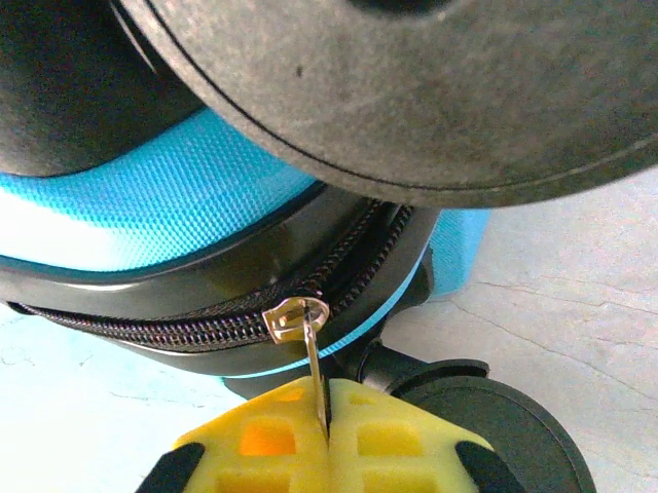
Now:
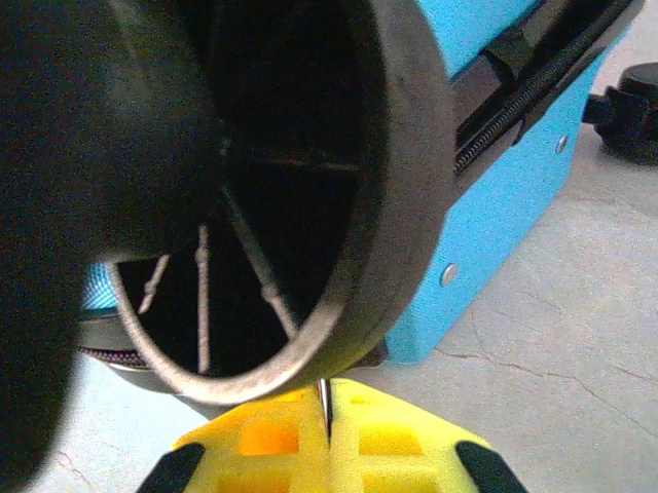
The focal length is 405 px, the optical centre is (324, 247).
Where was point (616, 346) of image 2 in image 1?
[484, 264]
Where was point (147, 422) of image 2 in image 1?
[65, 438]
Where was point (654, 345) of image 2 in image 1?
[514, 256]
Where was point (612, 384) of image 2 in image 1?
[481, 298]
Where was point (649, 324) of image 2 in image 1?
[509, 238]
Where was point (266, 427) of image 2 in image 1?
moved
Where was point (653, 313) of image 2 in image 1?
[513, 228]
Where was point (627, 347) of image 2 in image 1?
[493, 263]
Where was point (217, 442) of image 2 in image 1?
on the gripper
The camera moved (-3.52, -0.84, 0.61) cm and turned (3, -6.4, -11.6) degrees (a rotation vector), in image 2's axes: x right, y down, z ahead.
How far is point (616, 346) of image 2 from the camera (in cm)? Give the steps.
Same point in image 1: (484, 264)
Lens distortion: small
Corrected for the turn = (484, 264) rotated by (-3, 6.4, 11.6) degrees = (530, 325)
Parallax in x = 530 − 616 = -86 px
Pixels from centre = 530 − 324 = 206 px
Depth = (focal length × move right − pixels from centre × move ahead) ÷ parallax = (405 × (-3.52) − 206 × 0.61) ÷ (-86) = (-1425.6 − 125.66) ÷ (-86) = -1551.26 ÷ (-86) = 18.0 cm
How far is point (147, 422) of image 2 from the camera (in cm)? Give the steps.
Same point in image 1: (65, 438)
Lens distortion: small
Corrected for the turn = (65, 438) rotated by (-3, 6.4, 11.6) degrees = (87, 401)
Parallax in x = 87 − 147 = -60 px
Pixels from centre = 87 − 324 = -237 px
Depth = (focal length × move right − pixels from centre × move ahead) ÷ parallax = (405 × (-3.52) − (-237) × 0.61) ÷ (-60) = (-1425.6 − (-144.57)) ÷ (-60) = -1281.03 ÷ (-60) = 21.4 cm
